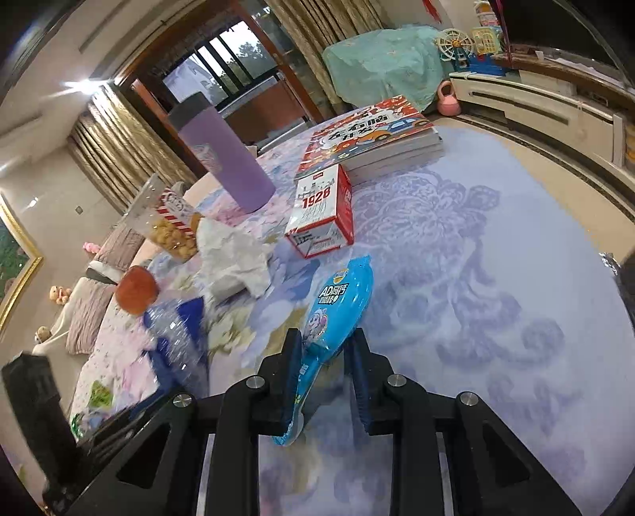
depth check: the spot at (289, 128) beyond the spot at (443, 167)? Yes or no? Yes.
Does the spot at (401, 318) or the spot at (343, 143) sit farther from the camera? The spot at (343, 143).
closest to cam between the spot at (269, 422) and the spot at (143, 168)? The spot at (269, 422).
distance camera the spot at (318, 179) About 220 mm.
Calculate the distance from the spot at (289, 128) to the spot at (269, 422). About 3935 mm.
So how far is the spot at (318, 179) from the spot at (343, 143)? About 79 mm.
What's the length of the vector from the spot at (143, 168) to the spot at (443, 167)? About 2878 mm.
